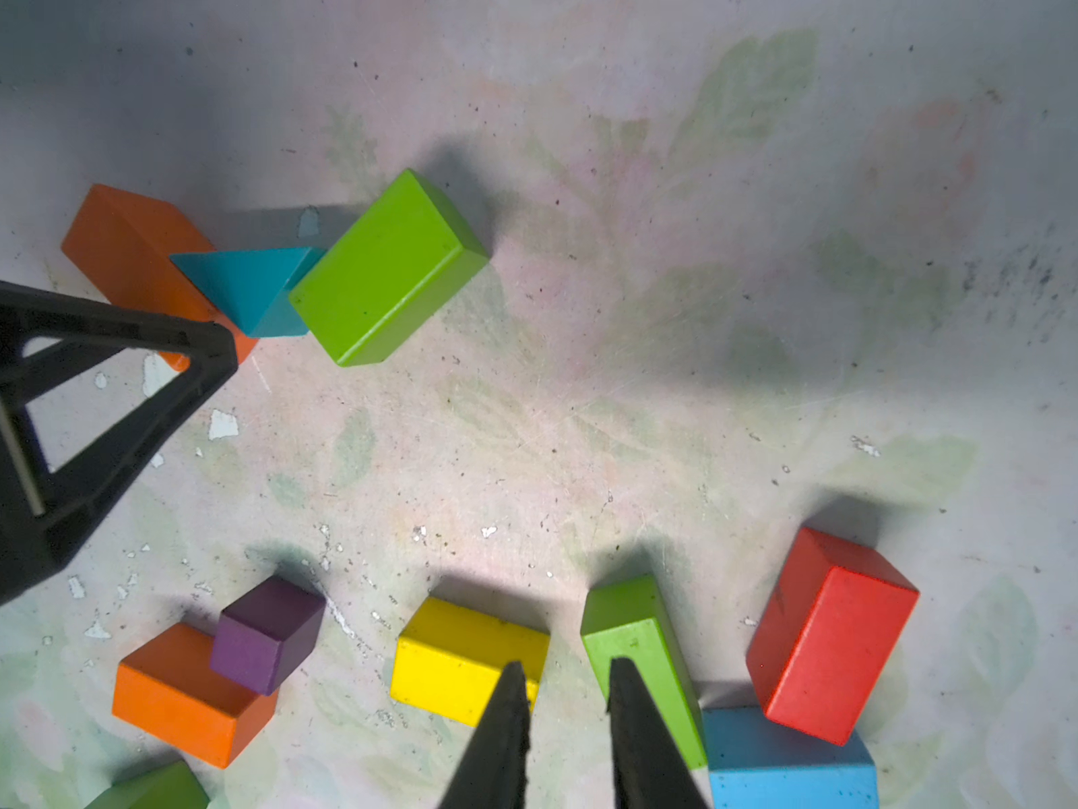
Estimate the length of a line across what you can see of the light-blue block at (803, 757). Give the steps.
True size ≈ 5.7 cm
Edges: (709, 757), (870, 757)
Size in pixels = 870 - 709 = 161 px
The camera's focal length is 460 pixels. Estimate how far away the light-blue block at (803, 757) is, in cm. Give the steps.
Distance from the camera = focal length * true size / size in pixels = 460 * 5.7 / 161 = 16.3 cm
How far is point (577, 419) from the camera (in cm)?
18.1
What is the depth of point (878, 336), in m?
0.160
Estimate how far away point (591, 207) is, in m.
0.166
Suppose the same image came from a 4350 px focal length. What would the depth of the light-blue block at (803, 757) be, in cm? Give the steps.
Distance from the camera = focal length * true size / size in pixels = 4350 * 5.7 / 161 = 154.0 cm
